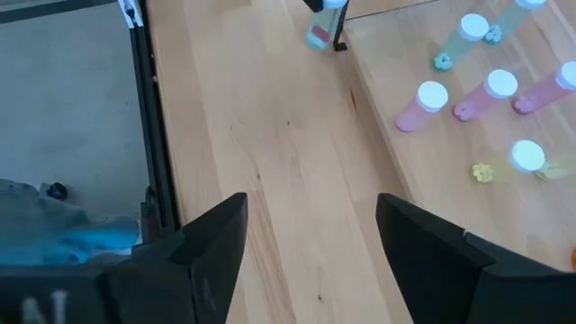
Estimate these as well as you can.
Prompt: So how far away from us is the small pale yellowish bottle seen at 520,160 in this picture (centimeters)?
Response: 23.9

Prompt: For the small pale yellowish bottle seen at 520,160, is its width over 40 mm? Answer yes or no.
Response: no

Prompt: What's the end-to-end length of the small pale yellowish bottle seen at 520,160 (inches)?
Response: 2.5

